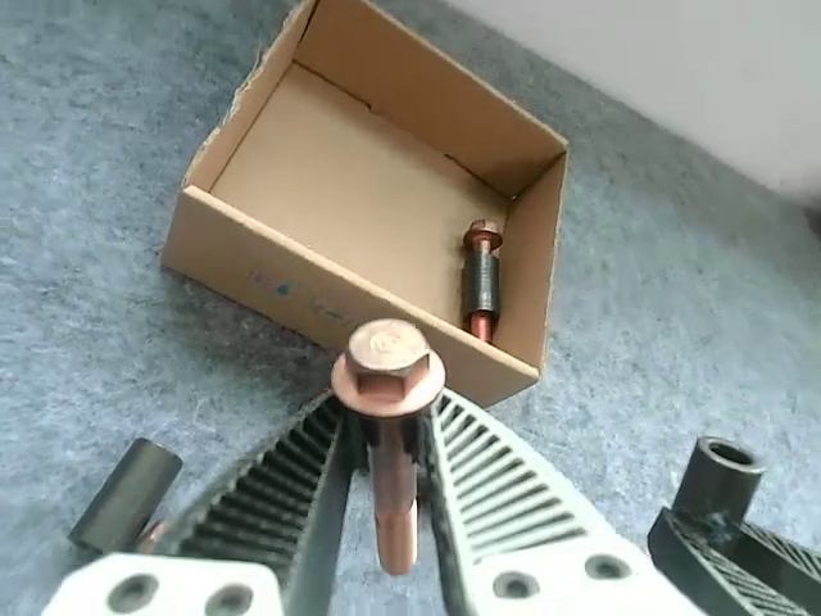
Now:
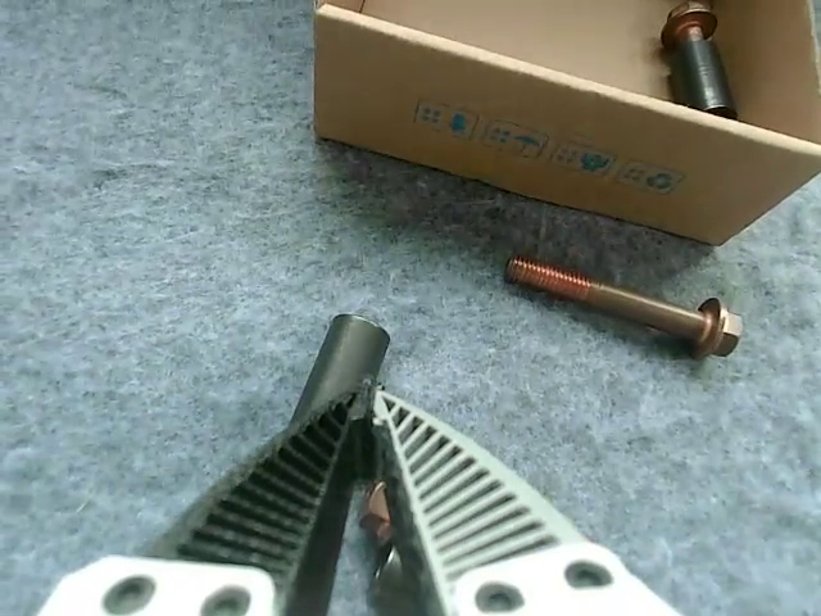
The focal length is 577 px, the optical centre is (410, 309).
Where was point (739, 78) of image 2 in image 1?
[509, 289]
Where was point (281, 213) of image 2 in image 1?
[111, 329]
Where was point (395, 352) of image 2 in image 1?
[186, 473]
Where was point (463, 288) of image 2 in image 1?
[260, 423]
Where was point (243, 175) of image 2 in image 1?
[83, 286]
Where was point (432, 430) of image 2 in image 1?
hidden
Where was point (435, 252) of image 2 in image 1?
[243, 387]
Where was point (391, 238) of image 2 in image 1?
[207, 368]
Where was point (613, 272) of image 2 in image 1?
hidden
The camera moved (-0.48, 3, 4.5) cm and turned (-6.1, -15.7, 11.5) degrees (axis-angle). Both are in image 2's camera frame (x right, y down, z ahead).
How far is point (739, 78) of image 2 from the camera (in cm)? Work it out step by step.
In image 1: (509, 289)
Lens distortion: small
Corrected for the turn = (509, 289) rotated by (6.1, 15.7, -11.5) degrees = (672, 184)
Shift in y = 184 - 78 = 106 px
Pixels from centre = 184 - 309 = -125 px
Depth = (focal length * move down - pixels from centre * move ahead) / shift = (577 * 3 - (-125) * 4.5) / 106 = (1731 - (-562.5)) / 106 = 2293.5 / 106 = 21.6 cm
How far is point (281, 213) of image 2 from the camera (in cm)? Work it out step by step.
In image 1: (111, 329)
Lens distortion: small
Corrected for the turn = (111, 329) rotated by (6.1, 15.7, -11.5) degrees = (293, 307)
Shift in y = 307 - 213 = 94 px
Pixels from centre = 307 - 309 = -2 px
Depth = (focal length * move down - pixels from centre * move ahead) / shift = (577 * 3 - (-2) * 4.5) / 94 = (1731 - (-9)) / 94 = 1740 / 94 = 18.5 cm
